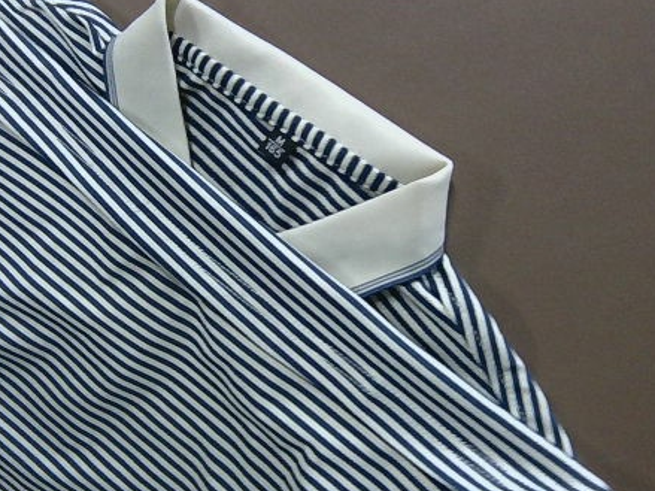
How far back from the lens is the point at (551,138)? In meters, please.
0.296 metres.
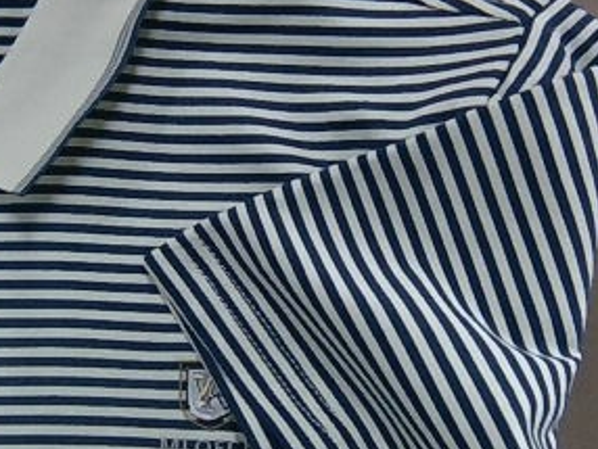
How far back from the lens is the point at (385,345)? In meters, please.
0.280 metres.
